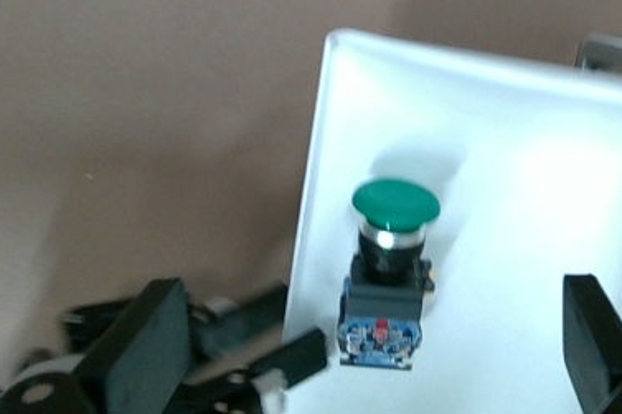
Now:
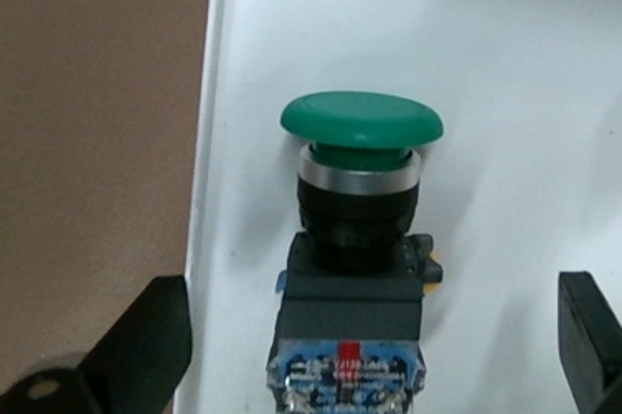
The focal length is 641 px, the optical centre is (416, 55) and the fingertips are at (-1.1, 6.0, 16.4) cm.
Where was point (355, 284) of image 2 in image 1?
[386, 290]
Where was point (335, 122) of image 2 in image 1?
[381, 208]
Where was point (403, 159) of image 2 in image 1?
[417, 227]
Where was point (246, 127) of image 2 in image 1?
[329, 193]
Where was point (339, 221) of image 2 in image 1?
[380, 259]
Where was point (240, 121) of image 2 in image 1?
[321, 191]
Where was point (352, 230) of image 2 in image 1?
[387, 263]
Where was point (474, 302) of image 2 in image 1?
[452, 297]
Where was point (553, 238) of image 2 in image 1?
[502, 263]
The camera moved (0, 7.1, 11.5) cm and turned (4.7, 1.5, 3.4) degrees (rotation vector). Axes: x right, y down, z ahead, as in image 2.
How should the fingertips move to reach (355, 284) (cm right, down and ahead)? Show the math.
Same point in image 1: (386, 290)
Lens distortion: small
Corrected for the turn = (386, 290) rotated by (-4.7, -1.5, -3.4) degrees = (384, 354)
Disparity in y = 354 − 284 = 70 px
Pixels from centre = 354 − 55 = 299 px
Depth = (focal length × move down − pixels from centre × move ahead) ÷ disparity = (641 × 7.1 − 299 × 11.5) ÷ 70 = (4551.1 − 3438.5) ÷ 70 = 1112.6 ÷ 70 = 15.9 cm
Right of the camera = (x − centre x) × depth ÷ focal length = (355 − 416) × 15.9 ÷ 641 = -1.5 cm
Down from the camera = (y − centre y) × depth ÷ focal length = (284 − 55) × 15.9 ÷ 641 = 5.7 cm
From the fingertips = (right, down, depth) − fingertips = (-1.5, 5.7, 15.9) − (-1.1, 6.0, 16.4) = (-0.4, -0.3, -0.5) cm
Is that point where the fingertips would close? yes
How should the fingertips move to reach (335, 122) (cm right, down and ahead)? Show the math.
Same point in image 1: (381, 208)
Lens distortion: small
Corrected for the turn = (381, 208) rotated by (-4.7, -1.5, -3.4) degrees = (374, 267)
Disparity in y = 267 − 122 = 145 px
Pixels from centre = 267 − 55 = 212 px
Depth = (focal length × move down − pixels from centre × move ahead) ÷ disparity = (641 × 7.1 − 212 × 11.5) ÷ 145 = (4551.1 − 2438) ÷ 145 = 2113.1 ÷ 145 = 14.6 cm
Right of the camera = (x − centre x) × depth ÷ focal length = (335 − 416) × 14.6 ÷ 641 = -1.8 cm
Down from the camera = (y − centre y) × depth ÷ focal length = (122 − 55) × 14.6 ÷ 641 = 1.5 cm
From the fingertips = (right, down, depth) − fingertips = (-1.8, 1.5, 14.6) − (-1.1, 6.0, 16.4) = (-0.7, -4.5, -1.8) cm
Is that point where the fingertips would close? no
